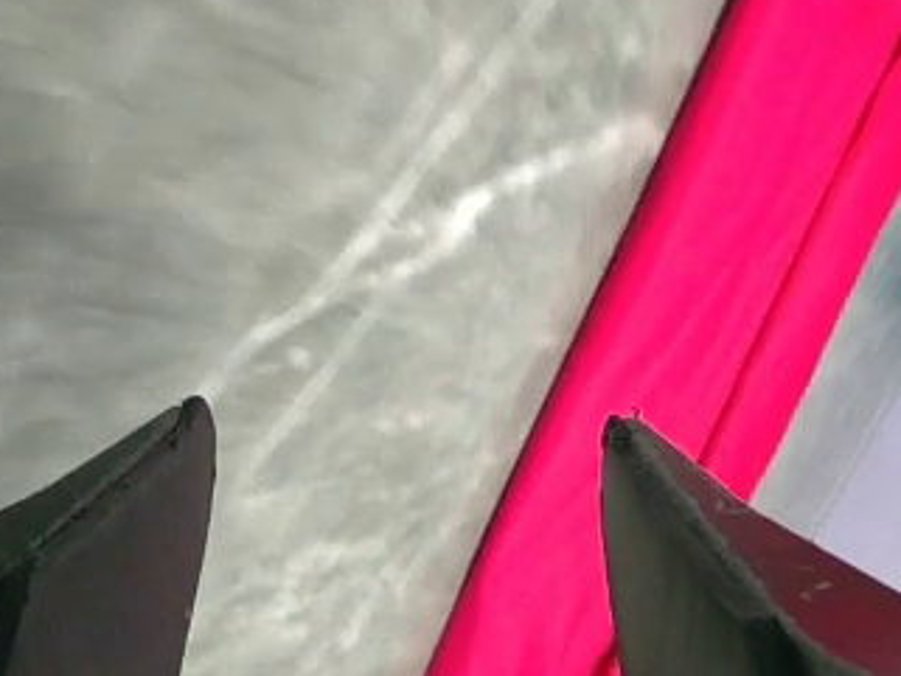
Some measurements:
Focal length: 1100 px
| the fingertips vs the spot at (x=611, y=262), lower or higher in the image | lower |
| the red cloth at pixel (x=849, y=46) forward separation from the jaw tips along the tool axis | 23.5 centimeters |
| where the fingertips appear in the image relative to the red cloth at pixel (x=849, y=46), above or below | below |
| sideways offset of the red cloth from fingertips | 14.3 centimeters right |
